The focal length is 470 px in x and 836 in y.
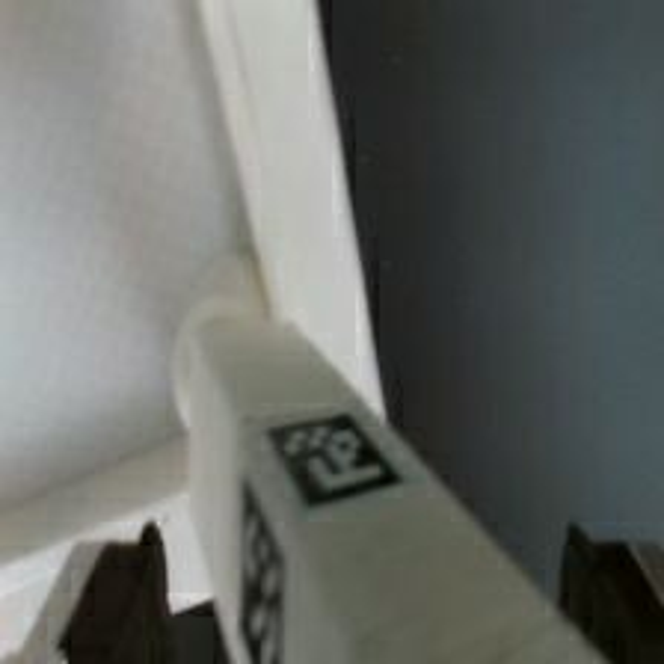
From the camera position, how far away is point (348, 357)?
0.151 m

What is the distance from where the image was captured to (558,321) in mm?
180

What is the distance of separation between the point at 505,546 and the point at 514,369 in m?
0.049

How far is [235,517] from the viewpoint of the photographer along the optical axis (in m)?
0.101

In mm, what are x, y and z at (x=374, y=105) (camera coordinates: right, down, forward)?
(13, -43, 160)

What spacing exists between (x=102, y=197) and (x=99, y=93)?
0.067ft

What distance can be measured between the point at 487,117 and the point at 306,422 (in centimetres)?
9.8

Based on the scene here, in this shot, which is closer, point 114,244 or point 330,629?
point 330,629

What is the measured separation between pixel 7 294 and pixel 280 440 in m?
0.137

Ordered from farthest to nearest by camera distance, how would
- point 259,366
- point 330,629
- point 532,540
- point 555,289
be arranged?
point 532,540, point 555,289, point 259,366, point 330,629

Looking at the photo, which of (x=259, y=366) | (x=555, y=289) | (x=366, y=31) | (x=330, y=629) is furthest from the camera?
(x=555, y=289)

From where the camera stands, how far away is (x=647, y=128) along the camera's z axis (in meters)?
0.163

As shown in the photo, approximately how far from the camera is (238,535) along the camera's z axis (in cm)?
9.9

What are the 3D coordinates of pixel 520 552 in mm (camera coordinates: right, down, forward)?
(80, 55, 204)

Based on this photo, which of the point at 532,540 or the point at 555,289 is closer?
the point at 555,289

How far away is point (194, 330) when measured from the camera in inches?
5.74

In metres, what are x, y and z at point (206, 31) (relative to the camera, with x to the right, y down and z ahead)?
(-0.043, -0.054, 0.154)

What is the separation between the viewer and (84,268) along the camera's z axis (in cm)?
17.2

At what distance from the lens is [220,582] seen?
0.111 metres

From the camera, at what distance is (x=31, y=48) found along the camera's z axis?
155 millimetres

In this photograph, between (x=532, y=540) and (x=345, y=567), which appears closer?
(x=345, y=567)

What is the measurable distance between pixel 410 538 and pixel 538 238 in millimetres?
119

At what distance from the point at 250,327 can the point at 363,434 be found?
54 mm
